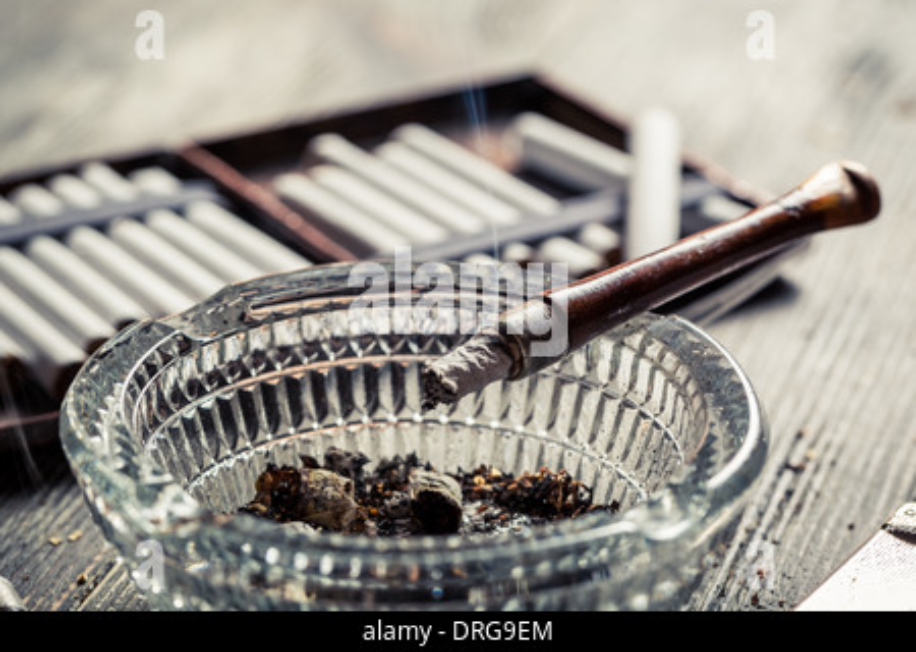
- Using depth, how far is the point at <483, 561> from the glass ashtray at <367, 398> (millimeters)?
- About 73mm.
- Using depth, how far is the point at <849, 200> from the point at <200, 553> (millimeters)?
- About 126mm.
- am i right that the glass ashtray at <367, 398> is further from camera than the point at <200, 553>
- Yep.
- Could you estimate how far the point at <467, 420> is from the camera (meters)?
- About 0.312m.
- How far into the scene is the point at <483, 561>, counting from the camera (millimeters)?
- About 244mm.
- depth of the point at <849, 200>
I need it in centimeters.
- About 31.3cm.
